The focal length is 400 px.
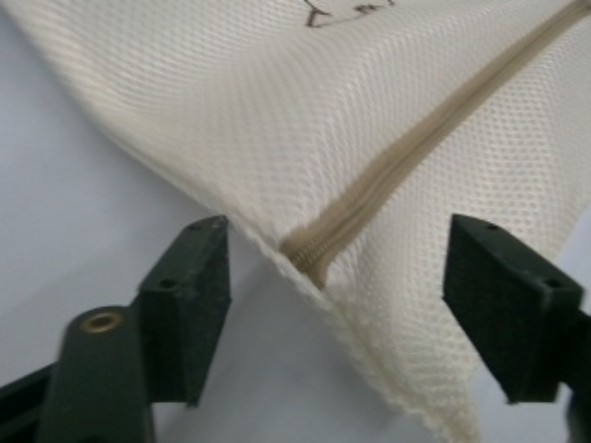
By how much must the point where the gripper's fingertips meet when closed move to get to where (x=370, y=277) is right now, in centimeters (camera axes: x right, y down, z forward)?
(1.3, 1.0, 0.9)

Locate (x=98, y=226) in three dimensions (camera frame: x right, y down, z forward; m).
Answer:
(-0.064, 0.002, 0.131)

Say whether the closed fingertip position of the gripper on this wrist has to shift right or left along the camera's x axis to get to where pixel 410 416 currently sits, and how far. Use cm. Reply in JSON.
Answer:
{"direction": "right", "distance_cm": 2.0}

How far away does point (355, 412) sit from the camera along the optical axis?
0.12m

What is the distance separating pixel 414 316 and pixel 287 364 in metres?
0.04

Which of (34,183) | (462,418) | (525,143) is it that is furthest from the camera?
(525,143)

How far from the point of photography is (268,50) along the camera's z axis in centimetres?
17.5

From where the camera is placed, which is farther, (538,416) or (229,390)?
(538,416)

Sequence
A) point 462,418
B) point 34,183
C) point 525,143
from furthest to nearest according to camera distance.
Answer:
point 525,143 > point 34,183 > point 462,418

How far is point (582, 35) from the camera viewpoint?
226 mm

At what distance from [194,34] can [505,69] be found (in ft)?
0.48

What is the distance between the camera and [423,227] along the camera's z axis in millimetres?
143

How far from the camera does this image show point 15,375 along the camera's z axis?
10.6 centimetres

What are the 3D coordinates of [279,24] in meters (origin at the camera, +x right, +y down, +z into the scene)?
(-0.007, -0.092, 0.187)

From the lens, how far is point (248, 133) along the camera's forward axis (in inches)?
5.20

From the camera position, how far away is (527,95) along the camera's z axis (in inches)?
7.58

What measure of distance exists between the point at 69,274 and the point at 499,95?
19.3cm

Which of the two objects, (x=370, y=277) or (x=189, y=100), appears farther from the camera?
(x=189, y=100)

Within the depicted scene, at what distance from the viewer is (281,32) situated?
0.18m

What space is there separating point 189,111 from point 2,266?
7.7 cm

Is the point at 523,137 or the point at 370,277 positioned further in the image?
the point at 523,137

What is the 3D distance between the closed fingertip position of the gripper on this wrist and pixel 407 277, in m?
0.03

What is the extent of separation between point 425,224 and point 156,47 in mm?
124

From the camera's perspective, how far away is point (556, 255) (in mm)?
165

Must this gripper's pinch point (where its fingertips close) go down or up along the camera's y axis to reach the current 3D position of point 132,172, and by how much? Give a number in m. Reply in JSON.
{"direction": "up", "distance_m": 0.025}

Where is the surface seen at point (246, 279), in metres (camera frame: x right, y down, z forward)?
(-0.015, 0.018, 0.125)

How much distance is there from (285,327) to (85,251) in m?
0.07
